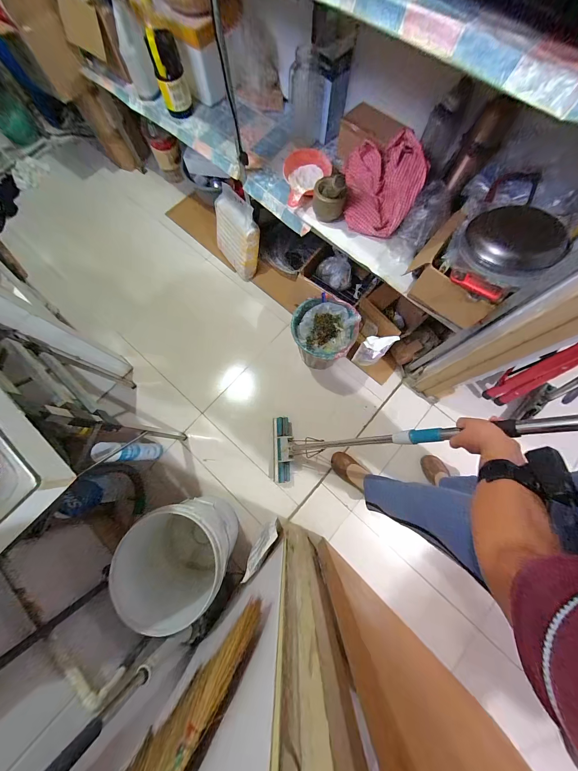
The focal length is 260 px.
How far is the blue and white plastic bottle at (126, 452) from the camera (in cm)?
96.5
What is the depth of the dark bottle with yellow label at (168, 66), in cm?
93.8
